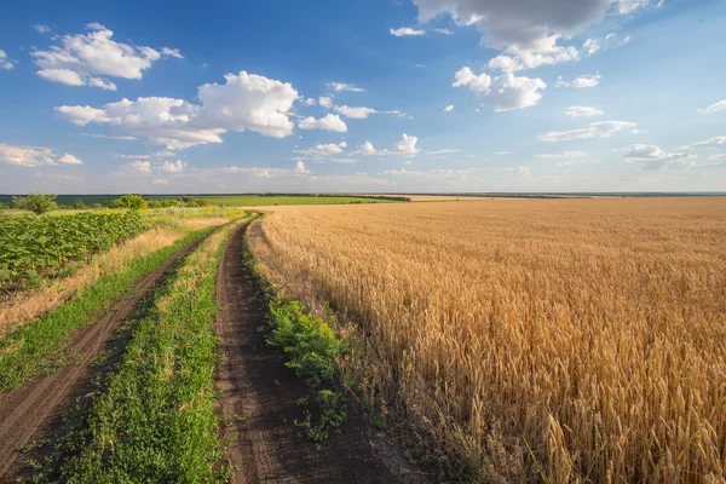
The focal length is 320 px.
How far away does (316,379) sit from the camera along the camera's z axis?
4.98 m

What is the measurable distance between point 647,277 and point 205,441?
33.5 feet

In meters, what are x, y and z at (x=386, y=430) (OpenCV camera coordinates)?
(0.28, 2.27, 3.90)

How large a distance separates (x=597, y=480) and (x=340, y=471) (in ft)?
7.79

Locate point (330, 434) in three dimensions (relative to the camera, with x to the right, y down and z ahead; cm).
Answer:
(-39, 233, 391)

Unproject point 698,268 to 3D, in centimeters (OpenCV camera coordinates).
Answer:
(943, 73, 909)

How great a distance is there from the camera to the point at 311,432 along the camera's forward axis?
386cm

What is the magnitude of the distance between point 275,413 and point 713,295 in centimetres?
859

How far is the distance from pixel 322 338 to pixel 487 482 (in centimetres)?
343

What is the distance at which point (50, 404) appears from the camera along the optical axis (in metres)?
4.53

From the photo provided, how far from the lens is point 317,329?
20.3 ft

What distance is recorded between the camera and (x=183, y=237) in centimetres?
2408

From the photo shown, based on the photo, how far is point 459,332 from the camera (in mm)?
4969

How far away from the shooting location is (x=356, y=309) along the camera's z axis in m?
7.45

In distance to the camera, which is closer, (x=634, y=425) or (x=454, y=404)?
(x=634, y=425)

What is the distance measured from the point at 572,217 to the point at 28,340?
43.6 meters

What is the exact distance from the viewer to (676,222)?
1107 inches

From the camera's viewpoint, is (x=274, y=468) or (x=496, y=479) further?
(x=274, y=468)

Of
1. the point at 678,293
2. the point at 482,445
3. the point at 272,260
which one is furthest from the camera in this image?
the point at 272,260

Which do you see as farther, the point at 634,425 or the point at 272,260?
the point at 272,260

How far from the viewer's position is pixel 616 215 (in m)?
37.1

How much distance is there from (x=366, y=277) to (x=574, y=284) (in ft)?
16.6

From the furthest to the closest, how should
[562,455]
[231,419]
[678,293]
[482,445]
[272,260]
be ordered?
[272,260] > [678,293] > [231,419] > [482,445] > [562,455]
